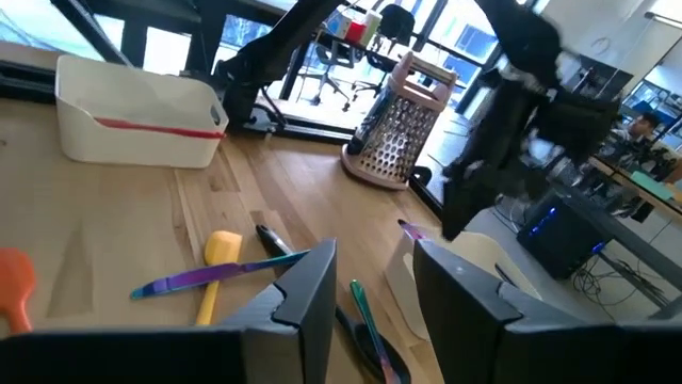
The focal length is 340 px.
If I poke the left side of the black ladle at (x=275, y=246), as seen in the image, does it move closer to the orange spatula at (x=17, y=276)? Answer in JSON.
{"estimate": "no"}
If the image were rotated 90 degrees counterclockwise, would the black ladle at (x=275, y=246) be above or below the orange spatula at (x=17, y=276)? Answer in JSON.
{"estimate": "above"}
Would the black ladle at (x=275, y=246) need a longer hook than the orange spatula at (x=17, y=276) to pull it in to the camera? Answer in JSON.
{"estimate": "yes"}
Would the lens need a shorter focus distance for the orange spatula at (x=17, y=276) than for the black ladle at (x=275, y=246)? Answer in JSON.
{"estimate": "yes"}
